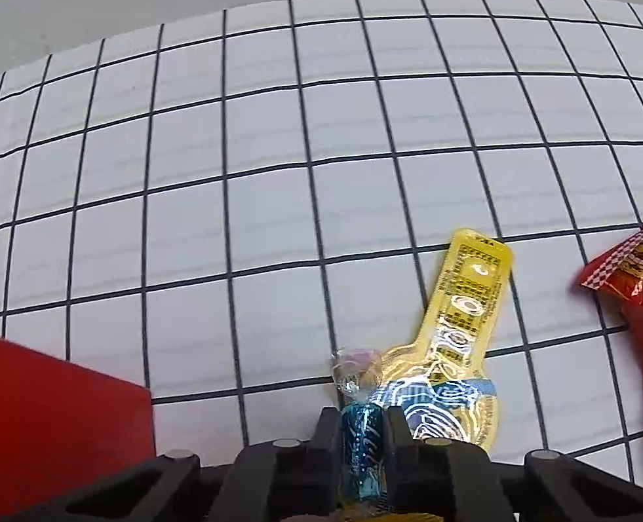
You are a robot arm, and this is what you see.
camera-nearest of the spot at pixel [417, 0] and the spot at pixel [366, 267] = The spot at pixel [366, 267].
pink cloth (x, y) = No pink cloth in view.
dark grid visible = Yes.
